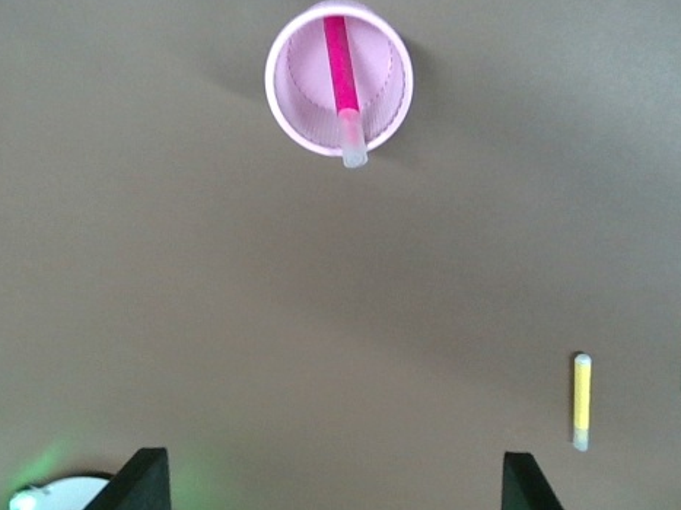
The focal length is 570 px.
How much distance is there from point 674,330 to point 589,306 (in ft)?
0.320

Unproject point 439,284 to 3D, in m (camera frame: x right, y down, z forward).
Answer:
(0.093, 0.028, 0.526)

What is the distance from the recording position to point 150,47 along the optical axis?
432 mm

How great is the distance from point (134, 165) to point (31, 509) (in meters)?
0.437

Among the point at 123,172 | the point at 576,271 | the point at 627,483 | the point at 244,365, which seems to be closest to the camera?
the point at 123,172

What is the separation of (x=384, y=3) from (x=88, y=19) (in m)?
0.216

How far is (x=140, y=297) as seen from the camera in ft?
1.754

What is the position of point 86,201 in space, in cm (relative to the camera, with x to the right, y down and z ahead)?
(-21.5, -4.5, 49.0)

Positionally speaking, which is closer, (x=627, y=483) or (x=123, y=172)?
(x=123, y=172)

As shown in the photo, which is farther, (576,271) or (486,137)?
(576,271)

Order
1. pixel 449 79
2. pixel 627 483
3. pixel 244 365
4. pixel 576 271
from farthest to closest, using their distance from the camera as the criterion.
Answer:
pixel 627 483 > pixel 244 365 > pixel 576 271 > pixel 449 79

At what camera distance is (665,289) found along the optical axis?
524 mm

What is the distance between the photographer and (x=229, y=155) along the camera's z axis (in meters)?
0.470

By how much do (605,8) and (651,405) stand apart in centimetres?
41.8

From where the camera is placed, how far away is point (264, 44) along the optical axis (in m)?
0.430

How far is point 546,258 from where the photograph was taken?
511 millimetres

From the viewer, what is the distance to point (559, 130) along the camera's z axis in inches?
17.94

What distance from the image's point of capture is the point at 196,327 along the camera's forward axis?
0.550 meters

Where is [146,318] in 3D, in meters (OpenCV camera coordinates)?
(-0.184, 0.061, 0.545)

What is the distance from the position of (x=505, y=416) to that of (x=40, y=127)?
0.520 meters

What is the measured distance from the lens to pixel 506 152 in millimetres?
465

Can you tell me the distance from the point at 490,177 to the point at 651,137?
13.5 centimetres

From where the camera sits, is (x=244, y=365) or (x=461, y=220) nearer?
(x=461, y=220)
